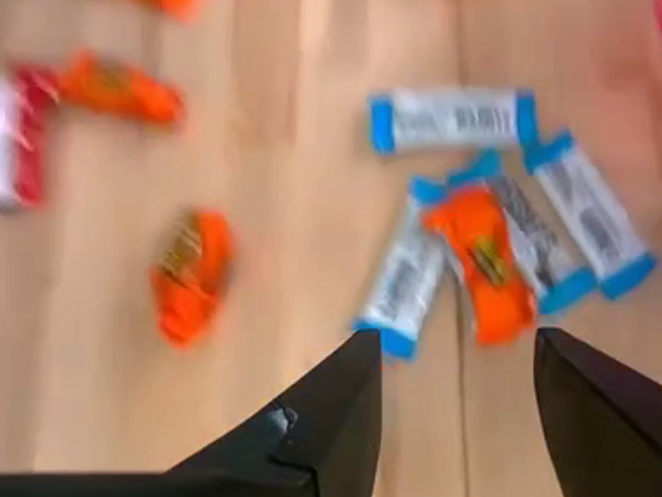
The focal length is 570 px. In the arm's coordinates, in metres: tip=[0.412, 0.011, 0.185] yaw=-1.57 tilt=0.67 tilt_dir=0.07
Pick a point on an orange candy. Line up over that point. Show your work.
Orange candy: pixel (466, 219)
Spot straight below the gripper: (461, 413)
Gap right in the image ≈ 0.004 m
Gap up in the image ≈ 0.096 m
Image right, in the arm's axes = (cos(yaw), sin(yaw)) = (cos(-1.57), sin(-1.57)) = (0.001, -1.000)
Image up, in the arm's axes = (-sin(yaw), cos(yaw)) = (1.000, 0.001)
Move = gap right · image right + gap up · image up = 0.004 · (0.001, -1.000) + 0.096 · (1.000, 0.001) = (0.096, -0.004) m
New position = tip + move = (0.412, 0.011) + (0.096, -0.004) = (0.508, 0.007) m
Distance to move = √(0.096² + (-0.004)²) = 0.096 m
Already lined up (within 0.02 m)? 0.096 ≥ 0.02, so no
